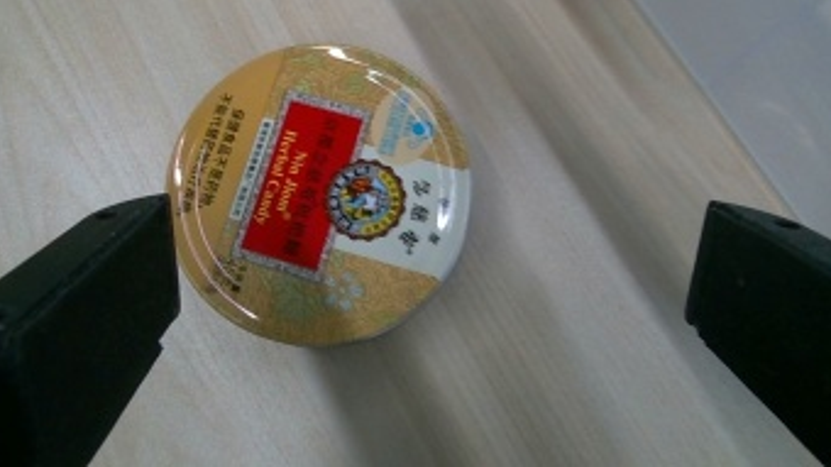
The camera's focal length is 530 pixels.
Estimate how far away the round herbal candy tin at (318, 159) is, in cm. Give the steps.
True span: about 6.9 cm
Edge pixels: (318, 47), (318, 345)
Apparent span = 345 - 47 = 298 px
Depth = focal length * true span / apparent span = 530 * 6.9 / 298 = 12.3 cm
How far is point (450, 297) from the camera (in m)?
0.14
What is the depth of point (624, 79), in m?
0.15
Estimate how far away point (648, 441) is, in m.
0.13
